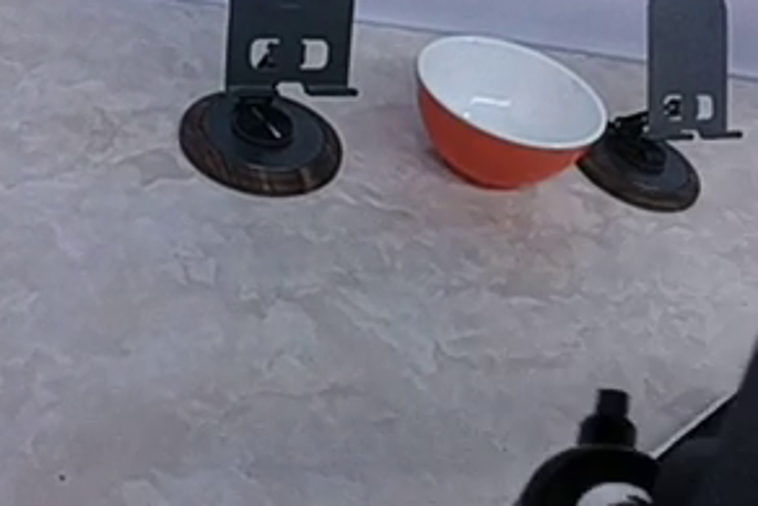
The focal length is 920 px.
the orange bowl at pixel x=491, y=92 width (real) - 10.9 cm
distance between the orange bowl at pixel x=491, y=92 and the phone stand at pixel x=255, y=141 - 16.0 cm
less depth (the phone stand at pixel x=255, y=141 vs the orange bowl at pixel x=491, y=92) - the phone stand
